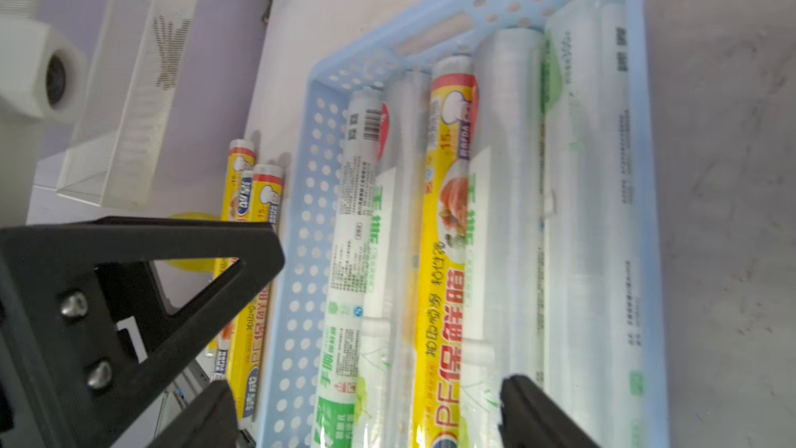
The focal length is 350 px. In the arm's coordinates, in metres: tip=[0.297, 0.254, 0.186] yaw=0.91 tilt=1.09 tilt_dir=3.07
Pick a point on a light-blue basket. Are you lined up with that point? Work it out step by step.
Light-blue basket: at (304, 194)
Where the gripper would land if lowered straight down: (554, 372)
Offset right in the image ~ -0.180 m
Offset up in the image ~ 0.129 m
Image right, in the arm's axes = (cos(yaw), sin(yaw)) = (cos(0.91), sin(0.91)) = (0.614, 0.790)
Image up, in the arm's axes = (-sin(yaw), cos(yaw)) = (-0.790, 0.614)
Move = offset right * image right + offset up * image up = -0.180 * (0.614, 0.790) + 0.129 * (-0.790, 0.614) = (-0.212, -0.063) m
Target = tip + move = (0.297, 0.254) + (-0.212, -0.063) = (0.085, 0.191) m
Distance to move = sqrt((-0.212)**2 + (-0.063)**2) = 0.221 m
Lined up (within 0.02 m)? 0.221 >= 0.02, so no
